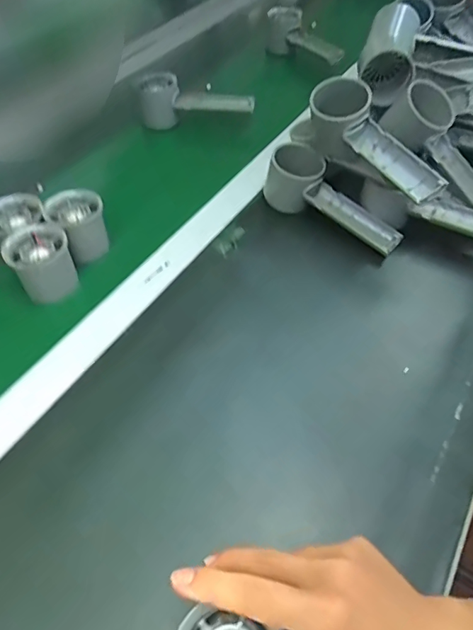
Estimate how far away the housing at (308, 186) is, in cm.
50.3
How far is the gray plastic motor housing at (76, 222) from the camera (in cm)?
48.0
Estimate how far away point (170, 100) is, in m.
0.62
